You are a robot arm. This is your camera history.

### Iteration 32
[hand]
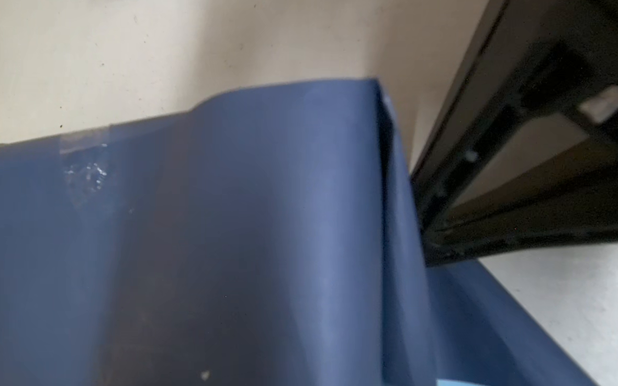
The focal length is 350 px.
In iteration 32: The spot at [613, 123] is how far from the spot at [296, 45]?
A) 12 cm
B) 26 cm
A) 12 cm
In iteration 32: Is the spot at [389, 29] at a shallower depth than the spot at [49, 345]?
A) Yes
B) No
B) No

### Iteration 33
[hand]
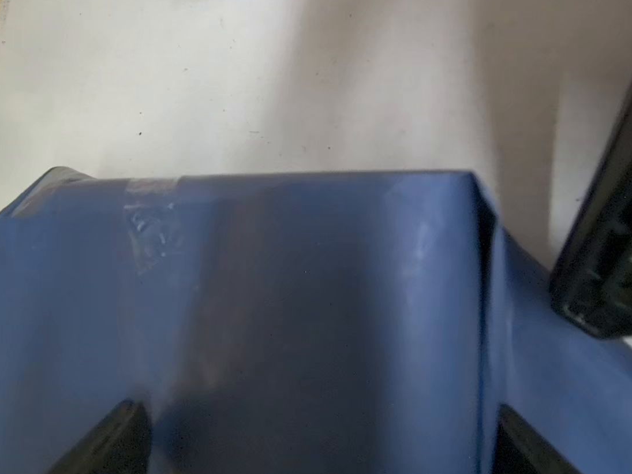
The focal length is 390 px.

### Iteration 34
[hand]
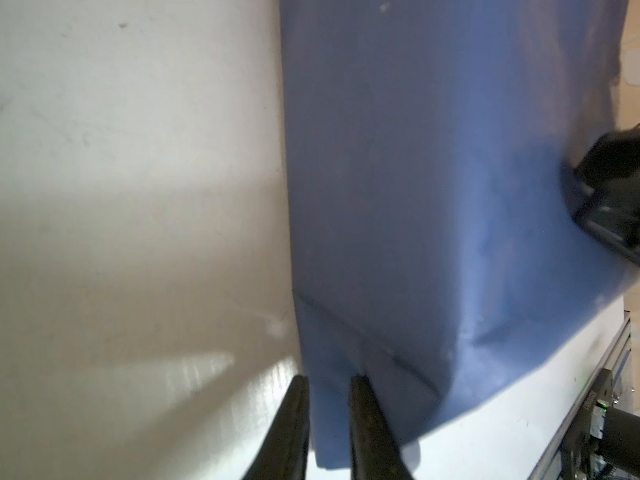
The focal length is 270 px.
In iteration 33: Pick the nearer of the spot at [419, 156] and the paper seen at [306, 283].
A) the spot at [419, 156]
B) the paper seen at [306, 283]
B) the paper seen at [306, 283]

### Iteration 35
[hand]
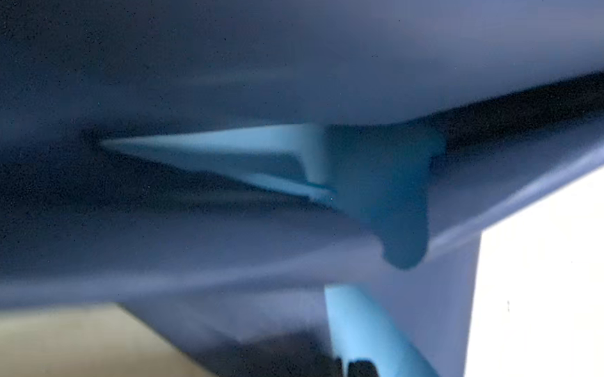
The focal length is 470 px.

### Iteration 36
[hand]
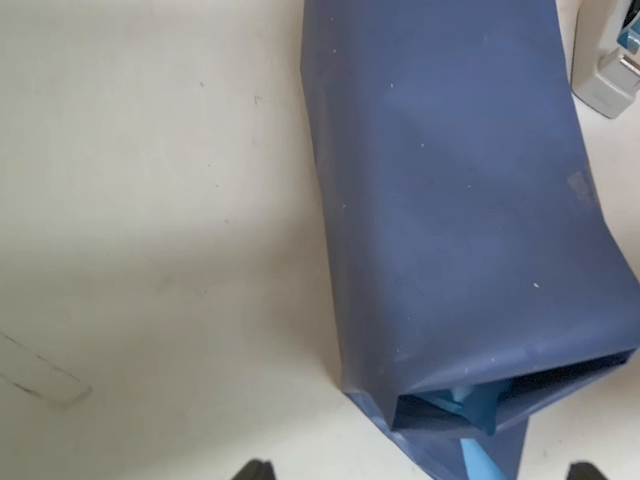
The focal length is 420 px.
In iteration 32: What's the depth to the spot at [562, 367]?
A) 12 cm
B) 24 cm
A) 12 cm

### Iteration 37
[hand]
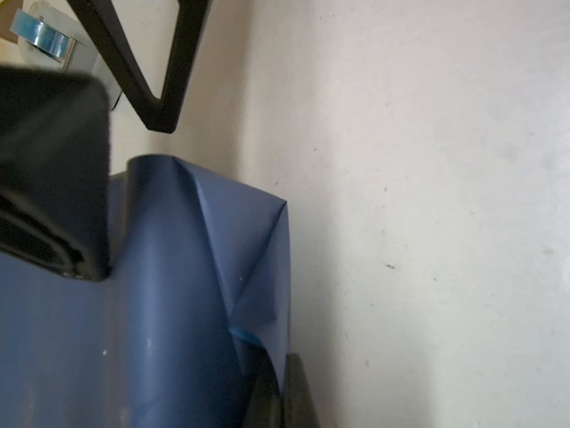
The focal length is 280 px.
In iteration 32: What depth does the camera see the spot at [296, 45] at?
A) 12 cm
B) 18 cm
B) 18 cm
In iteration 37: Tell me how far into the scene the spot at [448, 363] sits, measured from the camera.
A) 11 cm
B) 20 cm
A) 11 cm
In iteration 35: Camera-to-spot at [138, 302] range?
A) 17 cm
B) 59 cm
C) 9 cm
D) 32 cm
C) 9 cm
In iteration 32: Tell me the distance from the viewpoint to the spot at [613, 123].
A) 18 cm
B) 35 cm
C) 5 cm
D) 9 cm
D) 9 cm
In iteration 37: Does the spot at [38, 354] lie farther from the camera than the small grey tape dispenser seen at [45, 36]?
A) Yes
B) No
B) No
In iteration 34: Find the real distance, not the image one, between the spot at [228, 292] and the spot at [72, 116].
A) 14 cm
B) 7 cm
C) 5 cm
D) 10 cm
B) 7 cm
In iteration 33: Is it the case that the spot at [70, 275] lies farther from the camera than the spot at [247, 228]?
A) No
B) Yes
B) Yes
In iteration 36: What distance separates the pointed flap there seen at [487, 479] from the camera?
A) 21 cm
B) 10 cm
A) 21 cm
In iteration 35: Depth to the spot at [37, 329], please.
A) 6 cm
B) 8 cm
B) 8 cm
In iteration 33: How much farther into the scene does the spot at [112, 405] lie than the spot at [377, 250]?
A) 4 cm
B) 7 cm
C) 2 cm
A) 4 cm
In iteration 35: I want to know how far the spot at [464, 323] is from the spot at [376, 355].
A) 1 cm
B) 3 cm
B) 3 cm
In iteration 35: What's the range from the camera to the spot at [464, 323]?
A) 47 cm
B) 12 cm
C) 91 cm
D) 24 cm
B) 12 cm
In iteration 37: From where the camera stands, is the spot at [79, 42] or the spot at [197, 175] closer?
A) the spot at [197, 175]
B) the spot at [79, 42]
A) the spot at [197, 175]
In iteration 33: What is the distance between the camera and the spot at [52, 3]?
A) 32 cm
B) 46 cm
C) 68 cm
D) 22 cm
A) 32 cm
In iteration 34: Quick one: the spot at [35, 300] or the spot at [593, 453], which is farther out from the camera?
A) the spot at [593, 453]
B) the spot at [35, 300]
A) the spot at [593, 453]
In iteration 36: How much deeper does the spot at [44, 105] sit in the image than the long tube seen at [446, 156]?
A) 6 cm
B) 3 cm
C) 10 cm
A) 6 cm
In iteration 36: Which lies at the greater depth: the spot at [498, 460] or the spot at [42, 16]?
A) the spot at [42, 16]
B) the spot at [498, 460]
A) the spot at [42, 16]
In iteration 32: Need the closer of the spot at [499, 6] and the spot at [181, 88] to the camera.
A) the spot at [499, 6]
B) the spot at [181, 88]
A) the spot at [499, 6]
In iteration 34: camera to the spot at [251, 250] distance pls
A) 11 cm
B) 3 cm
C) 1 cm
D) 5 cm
A) 11 cm
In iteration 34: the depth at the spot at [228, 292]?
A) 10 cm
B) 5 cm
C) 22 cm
A) 10 cm
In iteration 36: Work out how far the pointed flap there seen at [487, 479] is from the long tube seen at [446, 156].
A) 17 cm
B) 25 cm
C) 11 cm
A) 17 cm
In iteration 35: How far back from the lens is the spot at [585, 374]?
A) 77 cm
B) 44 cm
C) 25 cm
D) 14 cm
D) 14 cm
